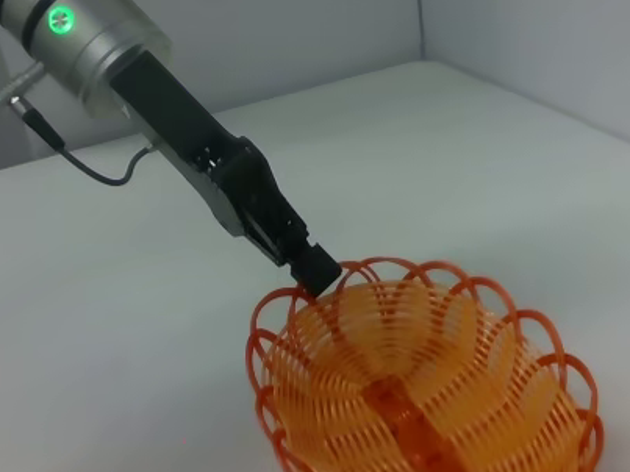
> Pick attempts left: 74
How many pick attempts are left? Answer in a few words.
74 pick attempts
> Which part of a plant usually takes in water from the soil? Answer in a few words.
The roots
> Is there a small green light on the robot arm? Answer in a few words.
Yes, there is.
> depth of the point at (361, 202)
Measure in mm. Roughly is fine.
Approximately 657 mm.
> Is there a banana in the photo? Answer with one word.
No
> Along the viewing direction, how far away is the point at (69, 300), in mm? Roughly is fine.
The depth is 591 mm.
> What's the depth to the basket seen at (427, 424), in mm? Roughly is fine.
402 mm.
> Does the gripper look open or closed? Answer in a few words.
It looks closed.
